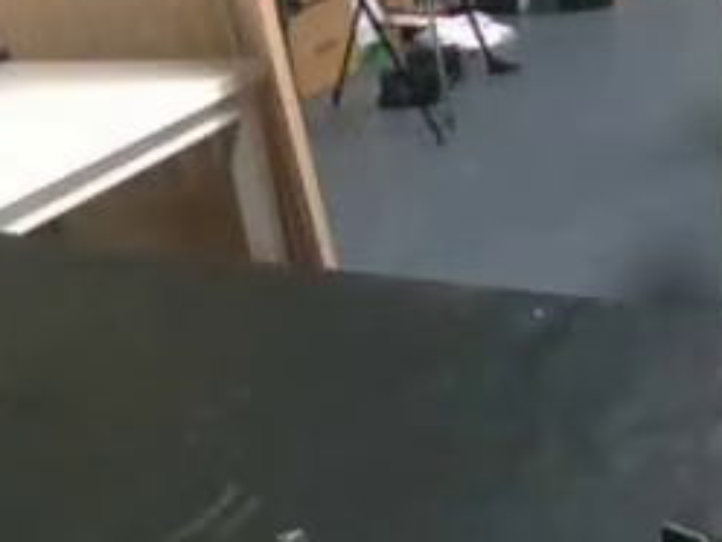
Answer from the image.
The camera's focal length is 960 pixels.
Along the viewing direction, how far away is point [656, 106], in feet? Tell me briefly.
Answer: Around 11.3 ft.
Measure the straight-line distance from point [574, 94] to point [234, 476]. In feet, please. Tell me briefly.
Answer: It's about 11.3 ft.
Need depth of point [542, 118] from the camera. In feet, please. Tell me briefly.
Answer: About 11.5 ft.
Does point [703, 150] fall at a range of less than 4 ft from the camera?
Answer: No
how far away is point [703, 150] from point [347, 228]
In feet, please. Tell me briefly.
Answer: About 3.8 ft, straight-line.
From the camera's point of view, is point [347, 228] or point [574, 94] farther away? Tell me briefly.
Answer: Point [574, 94] is the more distant one.
